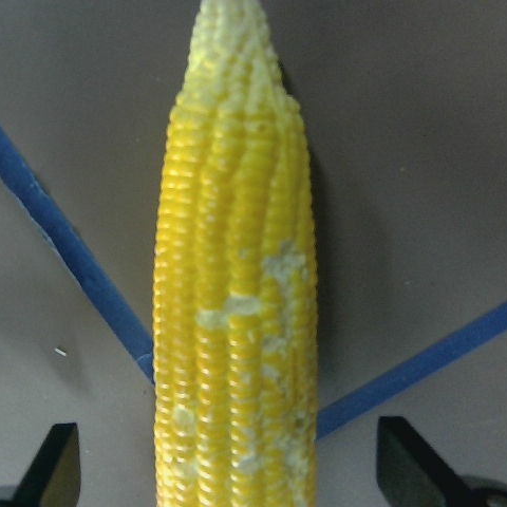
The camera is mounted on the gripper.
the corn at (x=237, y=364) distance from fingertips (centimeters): 4
